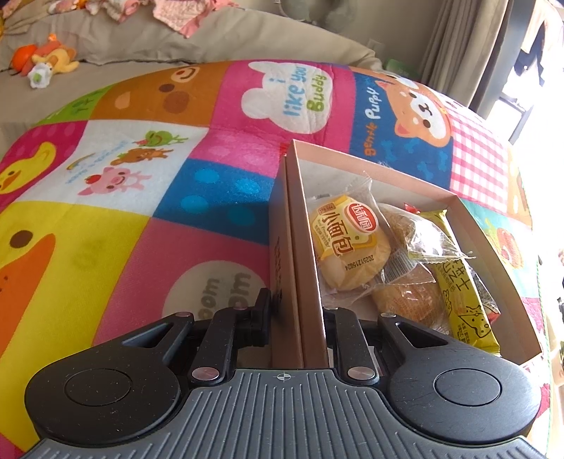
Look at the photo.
The camera sees the pink cardboard box at (x=405, y=183) at a depth of 8 inches.
The distance from the camera to the spot at pixel (x=297, y=204) is 5 inches.
From the viewpoint of this photo, the yellow bread bun pack at (x=347, y=240) is 6 inches away.
The camera is separated from the spot at pixel (x=480, y=208) by 16 inches.
The yellow cheese stick pack at (x=462, y=293) appears at a camera distance of 5 inches.
The spot at pixel (x=381, y=154) has a depth from the camera of 14 inches.
Between the yellow bread bun pack at (x=347, y=240) and the yellow cheese stick pack at (x=462, y=293), the distance is 3 inches.
